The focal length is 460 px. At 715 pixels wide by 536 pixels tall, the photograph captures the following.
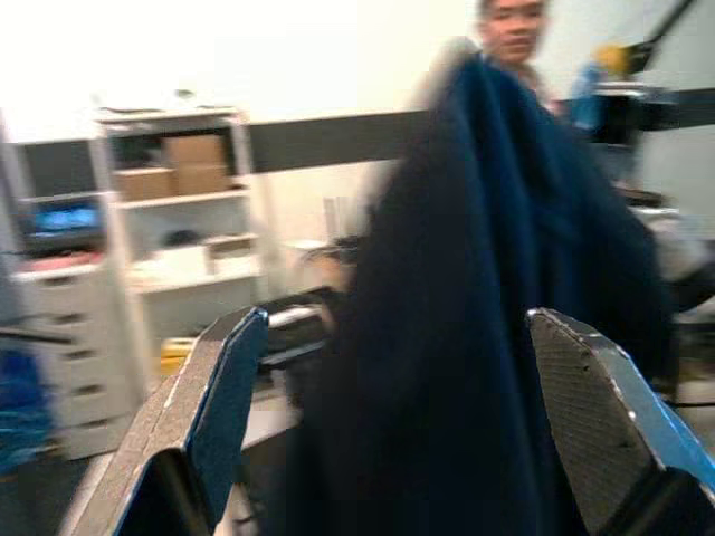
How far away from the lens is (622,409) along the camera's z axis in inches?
2.80

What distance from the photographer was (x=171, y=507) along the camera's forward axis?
0.219 ft

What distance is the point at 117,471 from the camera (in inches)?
2.46

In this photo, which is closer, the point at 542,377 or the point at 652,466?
the point at 652,466

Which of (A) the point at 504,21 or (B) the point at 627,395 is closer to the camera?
(B) the point at 627,395

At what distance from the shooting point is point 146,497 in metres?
0.06

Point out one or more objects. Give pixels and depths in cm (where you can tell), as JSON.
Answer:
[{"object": "garment", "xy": [480, 335]}, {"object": "person", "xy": [514, 29], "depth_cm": 97.8}]

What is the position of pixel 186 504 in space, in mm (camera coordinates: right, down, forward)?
(-26, 36, 69)

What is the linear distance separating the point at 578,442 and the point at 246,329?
68mm

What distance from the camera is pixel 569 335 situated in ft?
0.30

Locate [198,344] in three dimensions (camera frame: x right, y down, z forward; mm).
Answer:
(-30, 15, 86)

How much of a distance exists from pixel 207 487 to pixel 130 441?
0.01 metres

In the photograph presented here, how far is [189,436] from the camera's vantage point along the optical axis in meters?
0.07

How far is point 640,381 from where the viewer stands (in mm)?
75

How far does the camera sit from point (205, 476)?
7.1 cm

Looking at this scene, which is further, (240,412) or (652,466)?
(240,412)
